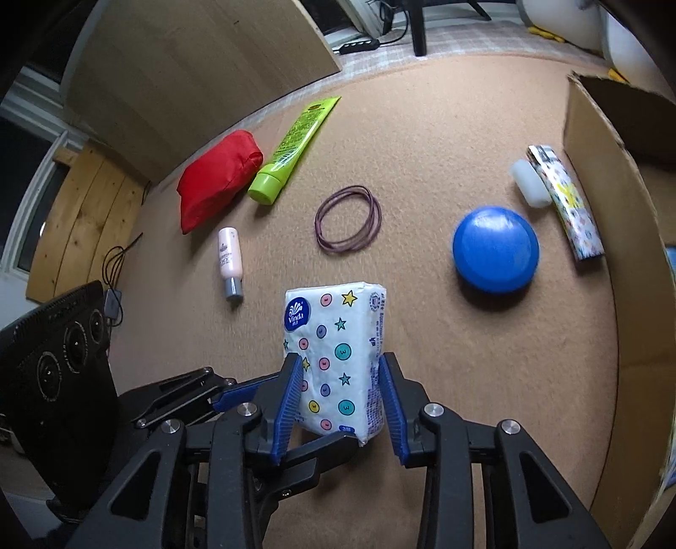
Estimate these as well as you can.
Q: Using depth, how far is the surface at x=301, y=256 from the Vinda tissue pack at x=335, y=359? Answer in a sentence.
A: I get 0.103 m.
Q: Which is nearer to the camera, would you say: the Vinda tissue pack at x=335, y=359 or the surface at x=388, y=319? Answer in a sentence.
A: Pretty sure it's the Vinda tissue pack at x=335, y=359.
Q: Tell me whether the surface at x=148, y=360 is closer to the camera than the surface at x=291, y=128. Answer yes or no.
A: no
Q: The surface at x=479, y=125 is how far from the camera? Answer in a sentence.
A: That's 0.151 m.
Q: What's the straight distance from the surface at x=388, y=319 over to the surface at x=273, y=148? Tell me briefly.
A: 0.241 m or so.
